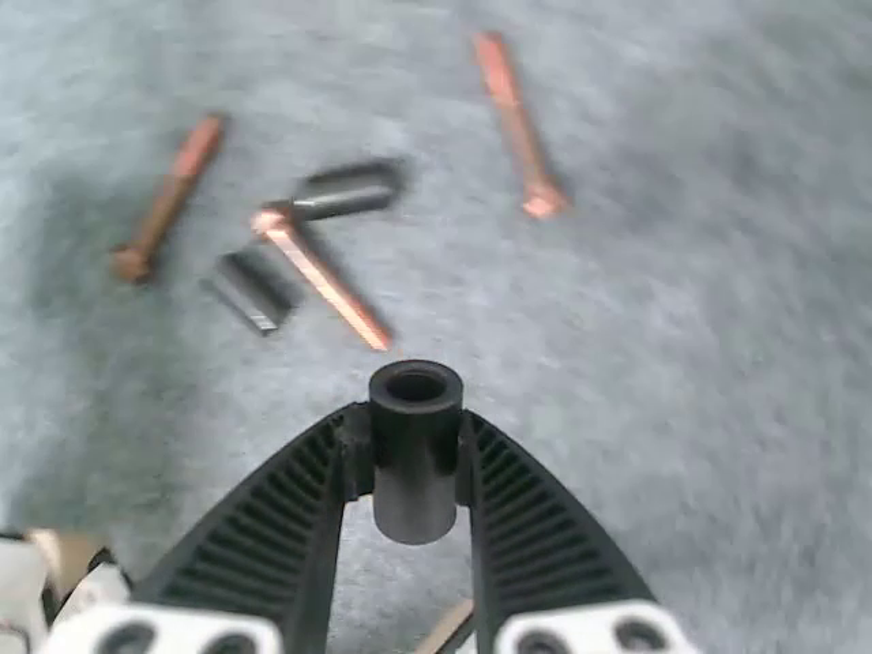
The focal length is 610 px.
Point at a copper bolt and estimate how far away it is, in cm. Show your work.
Location: (131, 259)
Endpoints: (122, 279), (211, 114)
Apparent size = sqrt((211 - 122)**2 + (279 - 114)**2) = 187 px
Actual size ~ 7.5 cm
Depth = focal length * actual size / apparent size = 610 * 7.5 / 187 = 24.5 cm
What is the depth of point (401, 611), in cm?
27.8
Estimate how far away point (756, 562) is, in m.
0.263
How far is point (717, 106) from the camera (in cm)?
23.8
